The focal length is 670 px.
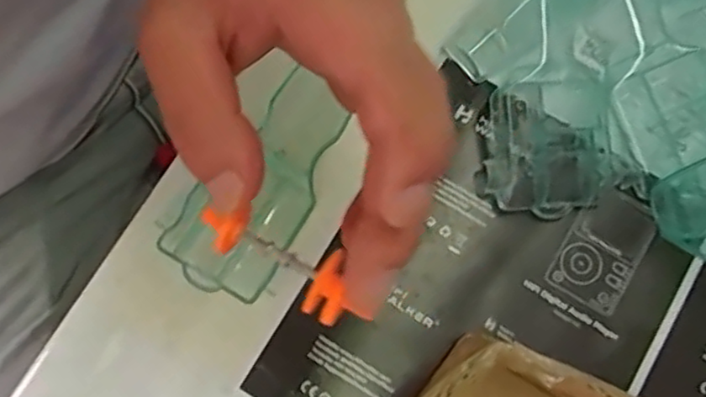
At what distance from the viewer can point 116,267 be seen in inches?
11.97

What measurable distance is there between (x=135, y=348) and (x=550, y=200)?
0.648 ft

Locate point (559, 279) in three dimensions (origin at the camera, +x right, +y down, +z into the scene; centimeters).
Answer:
(9.4, 3.7, 30.4)

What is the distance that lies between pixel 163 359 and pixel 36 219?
0.533 feet

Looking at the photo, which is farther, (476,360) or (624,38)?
(624,38)

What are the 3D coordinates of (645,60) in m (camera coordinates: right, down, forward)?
(0.133, -0.063, 0.304)

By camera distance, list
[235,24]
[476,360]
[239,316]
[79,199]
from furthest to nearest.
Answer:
[79,199] → [239,316] → [476,360] → [235,24]

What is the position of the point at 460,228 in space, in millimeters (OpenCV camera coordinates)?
(49, 14, 306)

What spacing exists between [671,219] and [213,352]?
210 mm

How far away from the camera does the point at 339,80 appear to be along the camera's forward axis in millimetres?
176

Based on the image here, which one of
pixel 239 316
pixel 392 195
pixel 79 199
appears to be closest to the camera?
pixel 392 195

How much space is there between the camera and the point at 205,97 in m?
0.197

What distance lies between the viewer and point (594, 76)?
1.003 ft

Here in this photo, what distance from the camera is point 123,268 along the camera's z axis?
0.304 metres

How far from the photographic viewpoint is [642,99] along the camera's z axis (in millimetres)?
305

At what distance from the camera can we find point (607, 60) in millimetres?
312

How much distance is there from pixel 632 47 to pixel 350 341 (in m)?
0.182

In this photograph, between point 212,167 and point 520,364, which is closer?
point 212,167

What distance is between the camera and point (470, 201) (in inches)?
12.20

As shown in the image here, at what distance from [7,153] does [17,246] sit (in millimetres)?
76

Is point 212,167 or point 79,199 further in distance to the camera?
point 79,199

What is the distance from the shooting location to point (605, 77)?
1.006 ft
